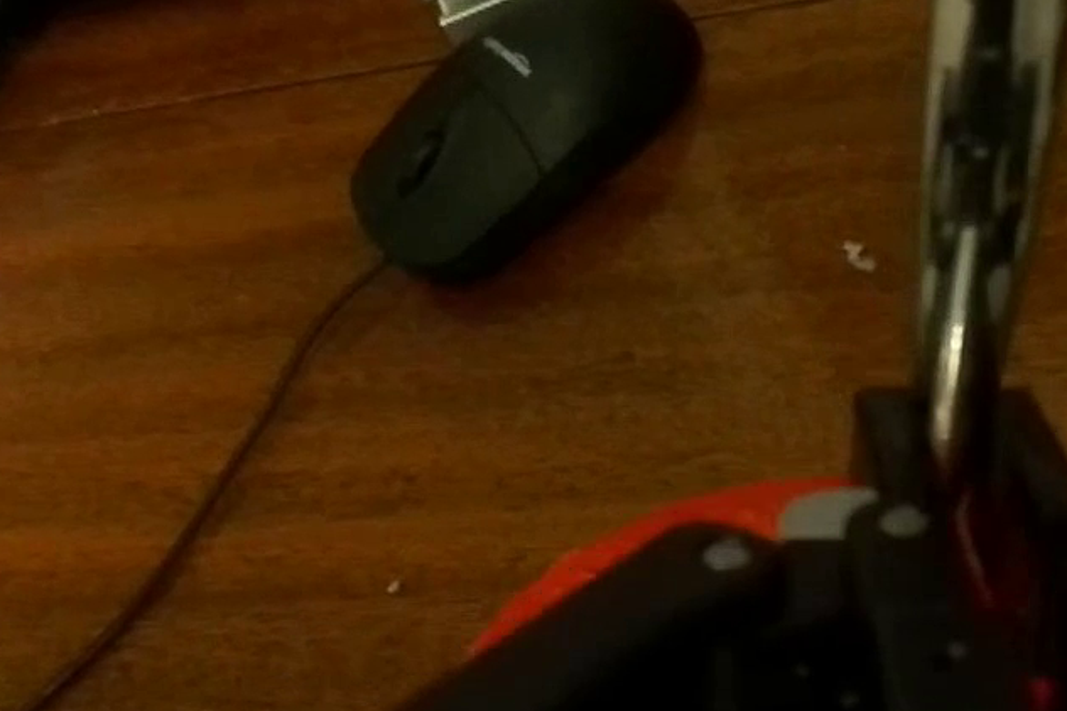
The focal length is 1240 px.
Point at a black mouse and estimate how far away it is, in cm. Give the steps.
Position in the image: (557, 90)
Opposite edges: (459, 47), (585, 193)
Size in pixels = sqrt((585 - 459)**2 + (193 - 47)**2) = 193 px
Real size ~ 5.3 cm
Distance from the camera = focal length * real size / size in pixels = 1240 * 5.3 / 193 = 34.1 cm
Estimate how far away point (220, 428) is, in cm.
32.8
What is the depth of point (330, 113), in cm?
38.1
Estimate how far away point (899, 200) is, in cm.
30.3
